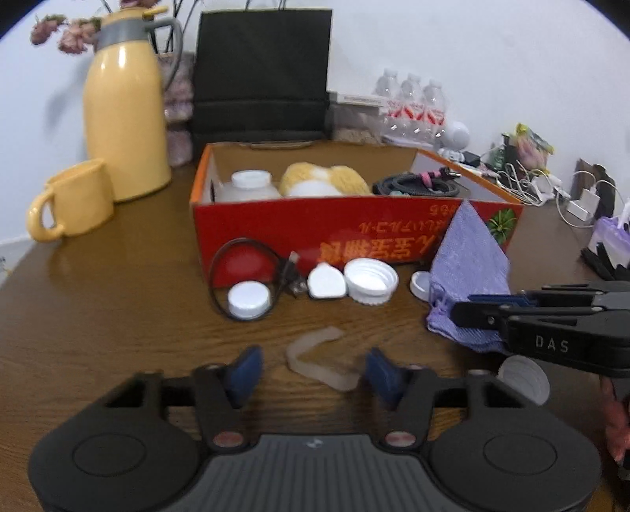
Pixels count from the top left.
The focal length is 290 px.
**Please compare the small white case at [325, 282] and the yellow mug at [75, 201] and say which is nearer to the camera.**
the small white case

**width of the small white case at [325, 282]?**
approx. 2.9 centimeters

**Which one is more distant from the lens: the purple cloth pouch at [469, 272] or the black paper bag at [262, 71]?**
the black paper bag

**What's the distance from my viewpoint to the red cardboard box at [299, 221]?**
approx. 19.9 centimeters

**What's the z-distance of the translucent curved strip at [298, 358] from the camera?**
approx. 17.5 centimeters

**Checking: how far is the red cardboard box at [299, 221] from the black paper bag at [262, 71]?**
approx. 41.7 centimeters

